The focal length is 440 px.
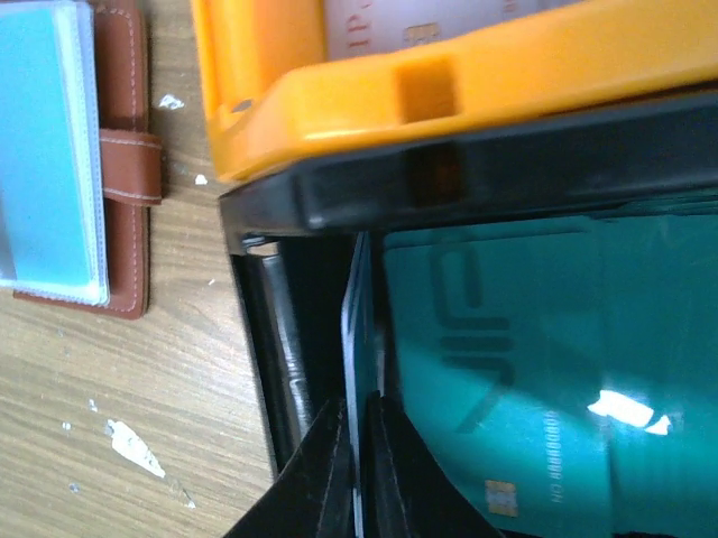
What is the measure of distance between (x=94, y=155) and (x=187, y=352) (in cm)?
7.3

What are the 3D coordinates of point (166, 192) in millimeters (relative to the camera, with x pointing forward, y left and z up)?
(149, 66, 27)

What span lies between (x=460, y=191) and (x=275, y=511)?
1.79 inches

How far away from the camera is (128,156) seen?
133 millimetres

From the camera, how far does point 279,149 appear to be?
0.199ft

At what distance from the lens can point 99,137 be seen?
0.446ft

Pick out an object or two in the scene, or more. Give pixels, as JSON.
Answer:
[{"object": "teal credit card", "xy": [359, 313]}]

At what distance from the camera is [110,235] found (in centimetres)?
14.7

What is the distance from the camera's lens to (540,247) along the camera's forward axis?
113mm

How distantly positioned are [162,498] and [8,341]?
0.090 m

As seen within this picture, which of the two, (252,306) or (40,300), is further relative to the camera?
(40,300)

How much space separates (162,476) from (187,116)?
137mm

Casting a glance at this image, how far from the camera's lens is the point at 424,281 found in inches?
4.81

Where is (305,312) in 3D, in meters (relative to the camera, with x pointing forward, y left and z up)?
(0.095, 0.012, -0.009)

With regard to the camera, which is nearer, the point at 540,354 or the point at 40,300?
the point at 540,354

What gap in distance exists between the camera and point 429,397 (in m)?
0.129

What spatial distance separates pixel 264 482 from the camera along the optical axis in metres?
0.161

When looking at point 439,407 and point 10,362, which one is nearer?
point 439,407
